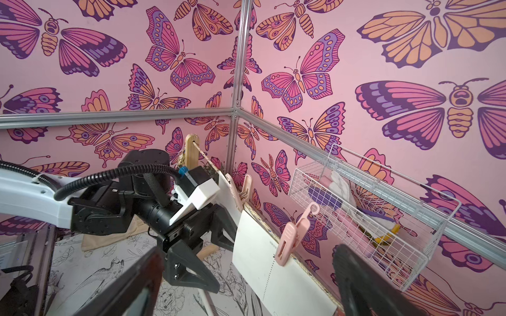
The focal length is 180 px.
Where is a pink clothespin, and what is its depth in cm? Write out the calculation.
Pixel: (294, 233)
Edge pixels: (275, 259), (314, 202)
Size in the image = √((314 − 275)² + (259 − 202)²) = 69 px
Physical size ≈ 7.6 cm
Depth = focal length × physical size ÷ size in the image = 180 × 7.6 ÷ 69 = 19.8 cm
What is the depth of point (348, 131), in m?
0.508
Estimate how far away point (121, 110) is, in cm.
62.3
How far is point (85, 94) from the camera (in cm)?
55.3
